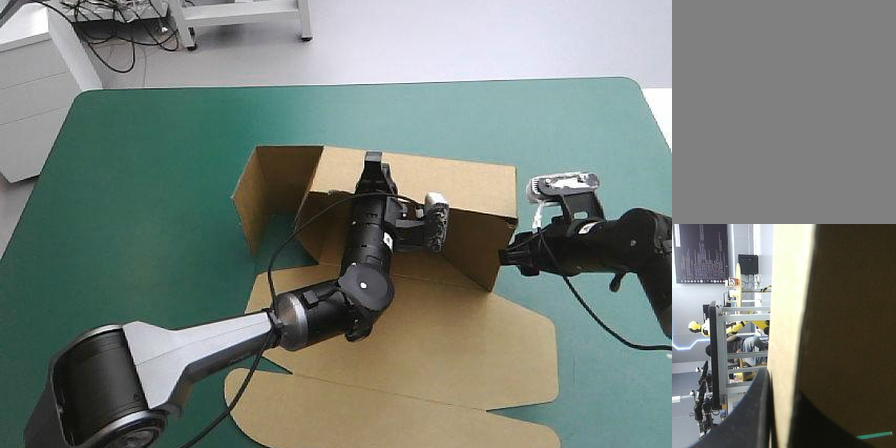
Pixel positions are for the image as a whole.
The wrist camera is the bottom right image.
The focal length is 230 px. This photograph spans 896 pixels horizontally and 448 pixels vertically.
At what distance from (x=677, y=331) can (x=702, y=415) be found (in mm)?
4109

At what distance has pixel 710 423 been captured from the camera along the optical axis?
2.023 metres

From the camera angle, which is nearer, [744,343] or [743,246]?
[744,343]

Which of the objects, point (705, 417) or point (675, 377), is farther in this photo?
point (675, 377)

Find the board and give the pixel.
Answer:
[856,317]

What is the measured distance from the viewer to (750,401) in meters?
0.086

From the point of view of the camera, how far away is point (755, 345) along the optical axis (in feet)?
12.298

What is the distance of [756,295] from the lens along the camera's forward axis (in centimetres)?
543.1

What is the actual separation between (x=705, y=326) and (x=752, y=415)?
11.573 feet

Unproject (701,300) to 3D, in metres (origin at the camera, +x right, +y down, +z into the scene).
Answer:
(-2.027, -0.880, 5.557)

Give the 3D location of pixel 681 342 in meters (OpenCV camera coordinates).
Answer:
(-2.537, 0.169, 5.653)

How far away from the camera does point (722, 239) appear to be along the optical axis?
17.668ft

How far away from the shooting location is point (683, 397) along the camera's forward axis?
2.264 m

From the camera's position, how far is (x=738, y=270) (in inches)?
128.84

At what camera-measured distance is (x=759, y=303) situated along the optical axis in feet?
17.242

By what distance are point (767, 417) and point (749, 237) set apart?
6107 mm

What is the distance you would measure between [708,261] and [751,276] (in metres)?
1.075

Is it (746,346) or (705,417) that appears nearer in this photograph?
(705,417)
